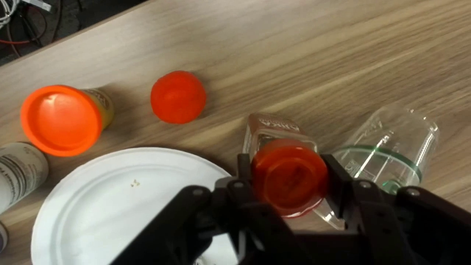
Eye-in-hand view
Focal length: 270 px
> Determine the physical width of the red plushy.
4.5 cm
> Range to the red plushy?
19.9 cm
